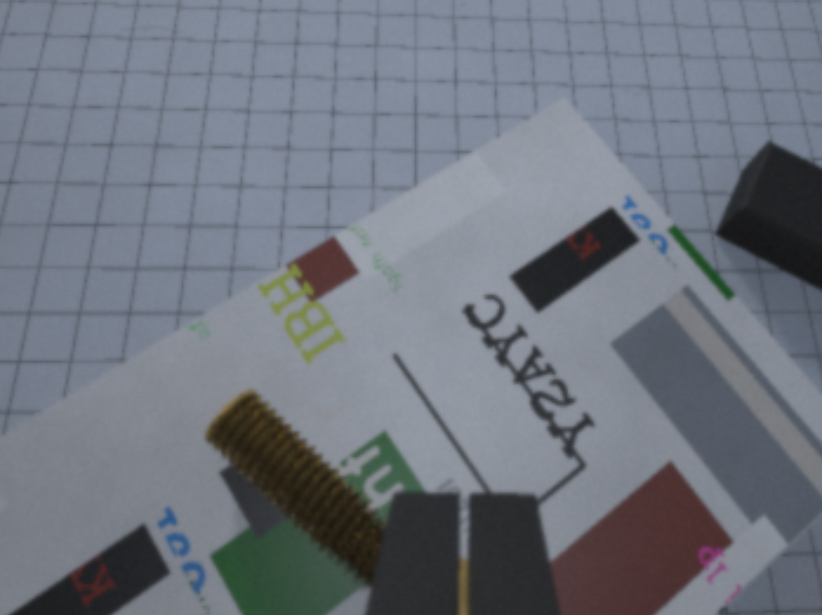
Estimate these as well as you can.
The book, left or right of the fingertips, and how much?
The left/right gap between the gripper fingers and the book measures 11 millimetres left.

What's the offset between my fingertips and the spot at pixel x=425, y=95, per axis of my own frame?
The hand-frame displacement from the fingertips to the spot at pixel x=425, y=95 is 14 millimetres left, 26 millimetres up and 173 millimetres forward.

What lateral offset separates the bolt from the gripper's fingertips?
The TCP must translate sideways to align with the bolt, by 36 millimetres left.

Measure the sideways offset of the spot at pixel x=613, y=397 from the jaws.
I need to move sideways to line up with the spot at pixel x=613, y=397, and the move is 39 millimetres right.

